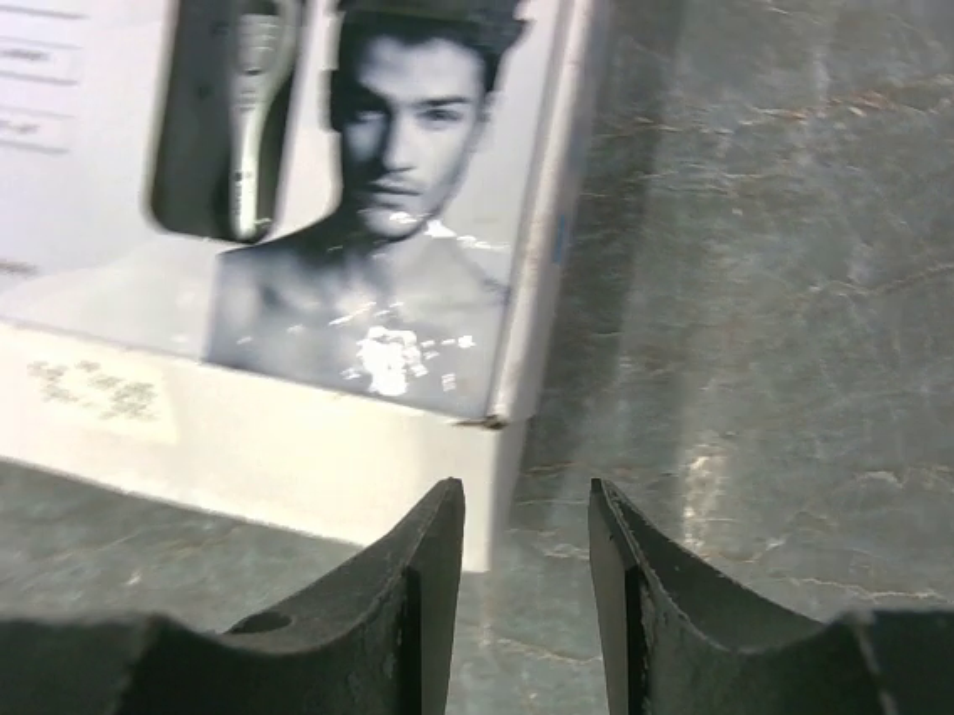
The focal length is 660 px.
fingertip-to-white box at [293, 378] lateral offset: left: 6.9 centimetres
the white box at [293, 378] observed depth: 19.2 centimetres
